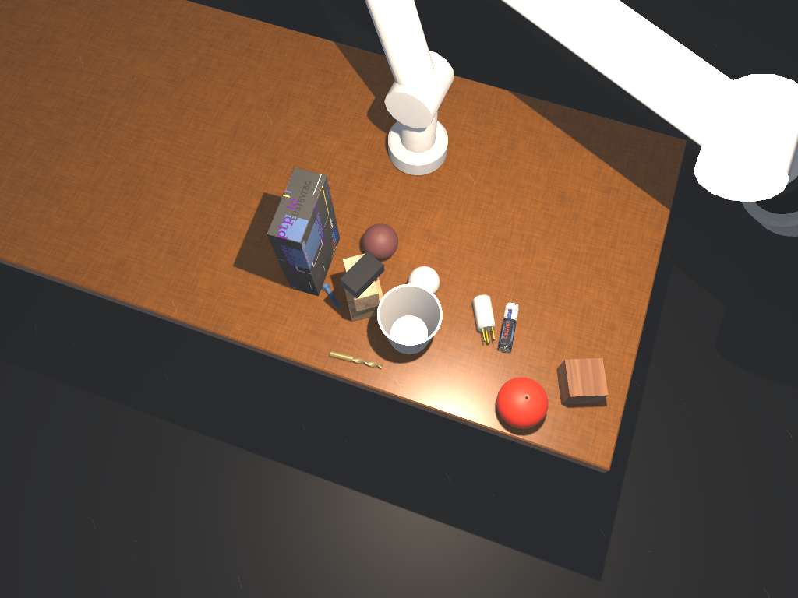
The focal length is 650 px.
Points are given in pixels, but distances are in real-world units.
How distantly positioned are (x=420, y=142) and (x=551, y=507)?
39.43 inches

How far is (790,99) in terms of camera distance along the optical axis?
49.4 centimetres

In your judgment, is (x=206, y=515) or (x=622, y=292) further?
(x=206, y=515)

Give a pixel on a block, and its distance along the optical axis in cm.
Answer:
[582,381], 81.2 cm

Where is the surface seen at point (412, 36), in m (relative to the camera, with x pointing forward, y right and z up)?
(0.754, 0.016, 0.303)

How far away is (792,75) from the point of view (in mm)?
1979

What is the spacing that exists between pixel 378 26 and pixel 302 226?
9.56 inches

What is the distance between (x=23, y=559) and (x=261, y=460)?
57.8 centimetres

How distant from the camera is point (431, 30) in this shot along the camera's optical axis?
2.048m

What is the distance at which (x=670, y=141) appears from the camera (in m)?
0.990

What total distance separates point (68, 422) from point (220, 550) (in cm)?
50.2

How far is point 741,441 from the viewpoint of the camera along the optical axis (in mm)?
1596

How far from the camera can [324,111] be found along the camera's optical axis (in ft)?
3.323

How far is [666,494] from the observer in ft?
5.094

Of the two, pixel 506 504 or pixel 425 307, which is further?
pixel 506 504

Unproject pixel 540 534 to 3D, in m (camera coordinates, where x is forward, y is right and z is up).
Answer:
(1.523, 0.329, -0.549)

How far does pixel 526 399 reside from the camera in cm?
79.3

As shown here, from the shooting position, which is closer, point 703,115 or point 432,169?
point 703,115
